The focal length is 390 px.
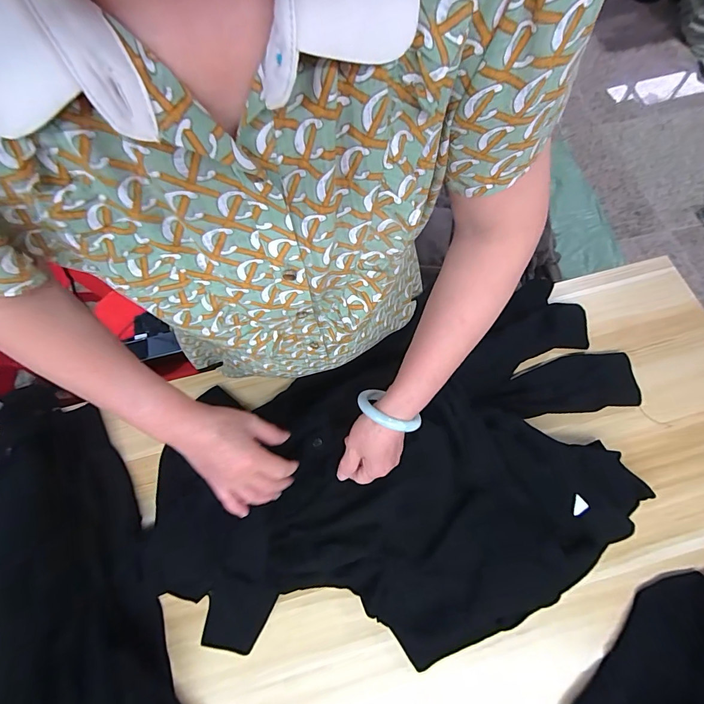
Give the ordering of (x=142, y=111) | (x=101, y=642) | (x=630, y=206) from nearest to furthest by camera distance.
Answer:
1. (x=142, y=111)
2. (x=101, y=642)
3. (x=630, y=206)

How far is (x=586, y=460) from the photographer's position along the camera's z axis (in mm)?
481

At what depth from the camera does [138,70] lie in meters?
0.161

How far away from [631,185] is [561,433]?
174.3 cm

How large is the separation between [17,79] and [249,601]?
53.1cm

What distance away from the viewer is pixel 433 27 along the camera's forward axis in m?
0.170

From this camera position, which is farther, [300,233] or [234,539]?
[234,539]

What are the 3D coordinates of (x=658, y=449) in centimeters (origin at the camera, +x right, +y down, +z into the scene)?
(43.4, 13.9, 55.3)

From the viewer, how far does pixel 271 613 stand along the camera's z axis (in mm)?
485

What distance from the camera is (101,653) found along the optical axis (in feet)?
1.418

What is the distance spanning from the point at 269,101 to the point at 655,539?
655mm

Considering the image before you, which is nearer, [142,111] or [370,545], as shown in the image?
[142,111]

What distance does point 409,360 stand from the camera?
39.1 cm

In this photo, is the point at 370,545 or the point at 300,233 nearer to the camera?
the point at 300,233

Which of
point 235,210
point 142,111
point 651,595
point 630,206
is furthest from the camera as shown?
point 630,206

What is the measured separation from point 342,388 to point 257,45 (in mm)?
421

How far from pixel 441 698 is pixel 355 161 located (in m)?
0.567

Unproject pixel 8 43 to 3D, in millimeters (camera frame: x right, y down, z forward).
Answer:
(-127, -114, 143)

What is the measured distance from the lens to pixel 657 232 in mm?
1608

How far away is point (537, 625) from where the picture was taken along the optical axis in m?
0.469

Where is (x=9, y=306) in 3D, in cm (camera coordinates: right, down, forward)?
(-27.6, -3.7, 31.4)

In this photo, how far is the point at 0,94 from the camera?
15.6 centimetres

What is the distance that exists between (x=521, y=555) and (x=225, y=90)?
535 millimetres
